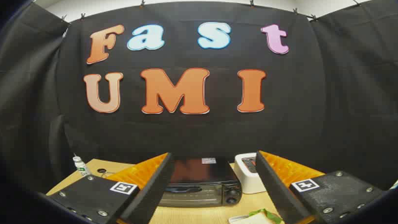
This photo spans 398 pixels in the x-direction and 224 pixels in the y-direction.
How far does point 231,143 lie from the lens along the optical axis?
2.714 ft

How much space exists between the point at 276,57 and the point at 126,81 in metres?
0.850

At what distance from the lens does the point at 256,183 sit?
490mm

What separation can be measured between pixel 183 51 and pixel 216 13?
1.121 feet

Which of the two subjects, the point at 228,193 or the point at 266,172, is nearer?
the point at 266,172

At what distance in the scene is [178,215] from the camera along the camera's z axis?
0.432 metres

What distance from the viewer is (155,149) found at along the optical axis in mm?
832

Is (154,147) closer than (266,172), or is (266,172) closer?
(266,172)

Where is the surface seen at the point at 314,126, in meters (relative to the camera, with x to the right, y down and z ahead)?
(0.722, 0.122, 0.817)

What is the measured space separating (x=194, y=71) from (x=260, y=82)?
358 millimetres

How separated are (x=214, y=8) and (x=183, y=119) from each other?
75.8 centimetres

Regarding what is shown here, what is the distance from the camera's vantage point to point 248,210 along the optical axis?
42.8cm

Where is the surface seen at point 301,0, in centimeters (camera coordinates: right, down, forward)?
(131.3, -166.2, 123.7)

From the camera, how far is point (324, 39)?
2.388ft

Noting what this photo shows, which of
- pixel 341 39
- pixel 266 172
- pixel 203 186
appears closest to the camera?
pixel 266 172

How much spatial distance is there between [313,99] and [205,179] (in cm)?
83.4

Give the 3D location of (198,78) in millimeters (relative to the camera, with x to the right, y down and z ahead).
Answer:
(-5, -193, 780)

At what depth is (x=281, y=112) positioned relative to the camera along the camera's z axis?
0.813m

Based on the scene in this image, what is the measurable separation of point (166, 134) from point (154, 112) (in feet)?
0.467

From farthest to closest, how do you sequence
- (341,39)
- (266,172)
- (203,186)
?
(341,39) > (203,186) > (266,172)

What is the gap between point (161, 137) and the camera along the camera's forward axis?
0.823 meters

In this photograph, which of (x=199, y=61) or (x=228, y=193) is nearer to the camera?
(x=228, y=193)

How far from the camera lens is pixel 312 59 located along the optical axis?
2.588 ft
